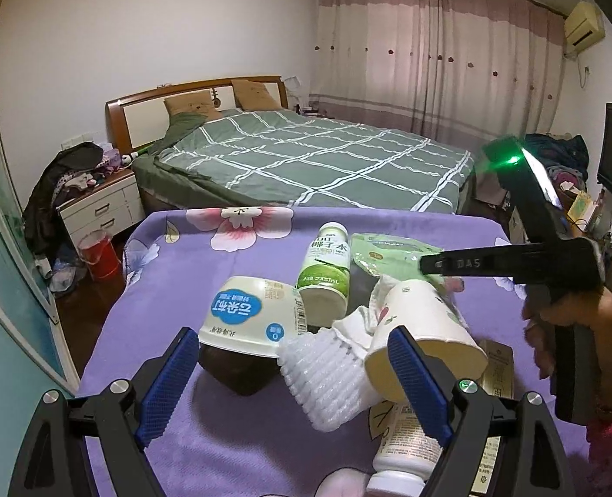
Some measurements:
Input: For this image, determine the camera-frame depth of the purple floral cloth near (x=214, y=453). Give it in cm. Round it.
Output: ~15 centimetres
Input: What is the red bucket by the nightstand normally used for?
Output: It is normally used for holding or carrying things such as water or trash.
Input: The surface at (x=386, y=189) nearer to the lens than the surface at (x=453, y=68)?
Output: yes
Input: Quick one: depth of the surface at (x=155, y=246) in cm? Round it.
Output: ~36 centimetres
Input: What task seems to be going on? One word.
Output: Sorting
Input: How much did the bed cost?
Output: Can't tell from the photo.
